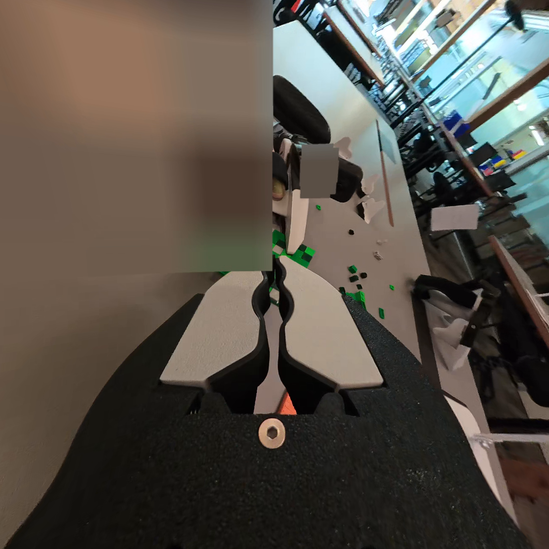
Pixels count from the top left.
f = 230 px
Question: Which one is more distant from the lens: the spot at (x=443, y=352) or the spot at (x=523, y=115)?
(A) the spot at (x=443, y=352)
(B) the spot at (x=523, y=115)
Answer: (B)

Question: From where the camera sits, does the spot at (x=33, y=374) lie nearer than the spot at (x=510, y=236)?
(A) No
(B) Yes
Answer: (B)

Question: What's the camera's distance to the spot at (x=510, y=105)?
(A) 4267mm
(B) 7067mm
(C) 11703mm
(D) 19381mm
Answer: (A)

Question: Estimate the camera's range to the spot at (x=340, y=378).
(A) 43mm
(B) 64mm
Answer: (B)

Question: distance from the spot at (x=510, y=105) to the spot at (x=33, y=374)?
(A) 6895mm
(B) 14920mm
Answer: (A)

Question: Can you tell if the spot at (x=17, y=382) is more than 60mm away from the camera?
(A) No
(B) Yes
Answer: (B)

